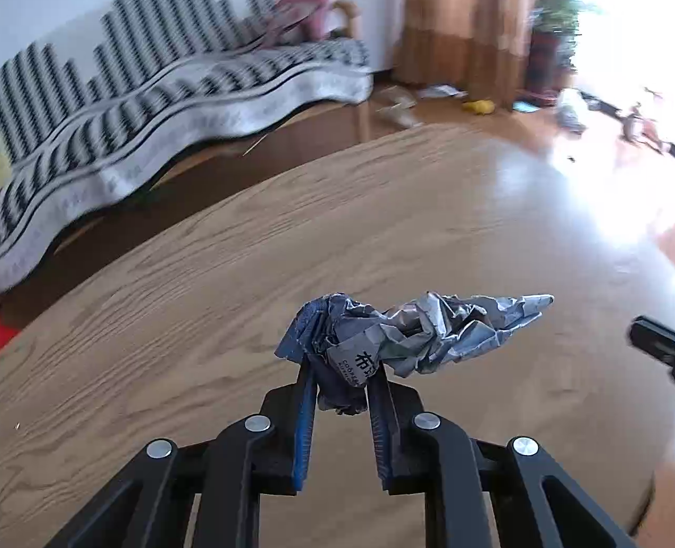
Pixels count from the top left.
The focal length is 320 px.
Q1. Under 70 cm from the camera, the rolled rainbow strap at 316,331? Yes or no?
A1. Not in the image.

Q2. Give the pixel coordinates of a crumpled paper wad.
A2. 410,335

Q3. Locate a wooden table and estimate the distance from the camera (centimeters).
A3. 231,267, 29.8 cm

Q4. Give the 3D distance separating point 468,243 and point 320,370. [centimeters] Just the number.
A4. 24.9

